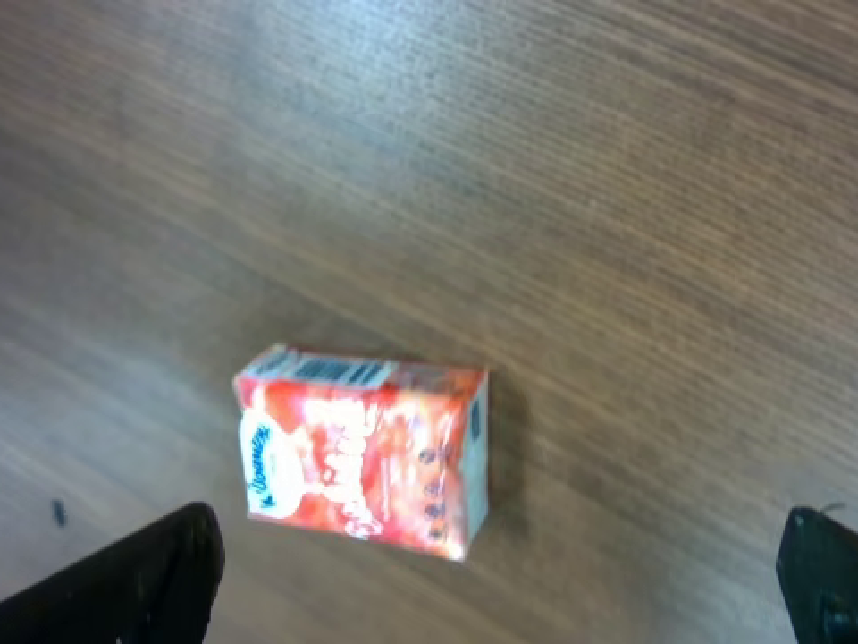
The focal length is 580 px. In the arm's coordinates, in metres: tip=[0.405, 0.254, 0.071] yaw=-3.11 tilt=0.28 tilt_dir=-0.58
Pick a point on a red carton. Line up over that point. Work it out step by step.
Red carton: at (363, 446)
Where the gripper would land: (565, 366)
Offset right in the image: about -0.052 m
Offset up in the image: about -0.017 m
Image right, in the arm's axes = (cos(yaw), sin(yaw)) = (cos(-3.11), sin(-3.11)) = (-1.000, -0.032)
Image up, in the arm's axes = (-sin(yaw), cos(yaw)) = (0.032, -1.000)
Move = offset right * image right + offset up * image up = -0.052 * (-1.000, -0.032) + (-0.017) * (0.032, -1.000) = (0.051, 0.019) m
New position = tip + move = (0.405, 0.254) + (0.051, 0.019) = (0.456, 0.273) m
Length of the move = sqrt(0.051^2 + 0.019^2) = 0.054 m
Lined up already (within 0.02 m)? 0.054 >= 0.02, so no
